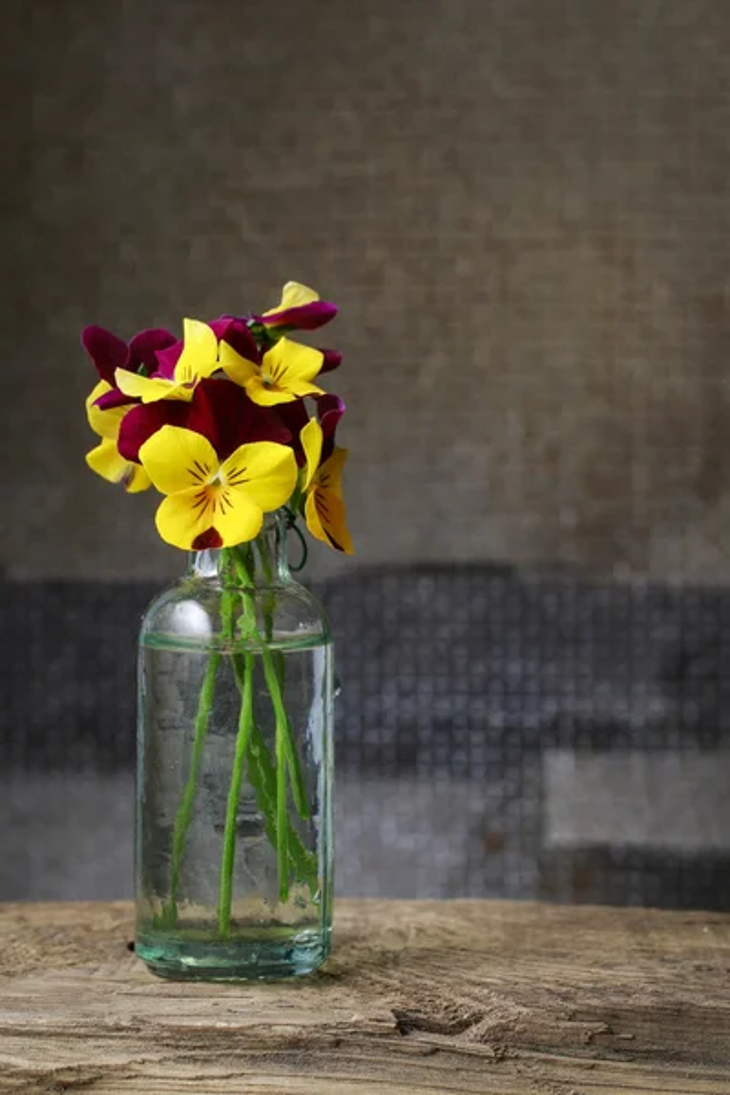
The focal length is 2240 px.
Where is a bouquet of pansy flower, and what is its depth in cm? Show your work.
Pixel: (214, 502)
Endpoints: (225, 316), (230, 973)
Span in pixels = √((230 − 225)² + (973 − 316)²) = 657 px
Real span ≈ 16.6 cm
Depth = focal length × real span / span in pixels = 2240 × 16.6 / 657 = 56.6 cm
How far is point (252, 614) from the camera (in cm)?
56.7
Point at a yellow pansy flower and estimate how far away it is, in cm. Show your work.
Pixel: (214, 488)
Endpoints: (152, 480), (292, 490)
Span in pixels = √((292 − 152)² + (490 − 480)²) = 140 px
Real span ≈ 3.5 cm
Depth = focal length × real span / span in pixels = 2240 × 3.5 / 140 = 56.0 cm
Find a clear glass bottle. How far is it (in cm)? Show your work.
Pixel: (236, 771)
Endpoints: (232, 979), (272, 515)
Span in pixels = √((272 − 232)² + (979 − 515)²) = 466 px
Real span ≈ 11.8 cm
Depth = focal length × real span / span in pixels = 2240 × 11.8 / 466 = 56.7 cm
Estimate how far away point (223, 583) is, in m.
0.571
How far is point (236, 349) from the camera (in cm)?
56.2
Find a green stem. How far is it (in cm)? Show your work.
Pixel: (236, 796)
Endpoints: (221, 935), (250, 654)
Span in pixels = √((250 − 221)² + (935 − 654)²) = 282 px
Real span ≈ 7.1 cm
Depth = focal length × real span / span in pixels = 2240 × 7.1 / 282 = 56.4 cm
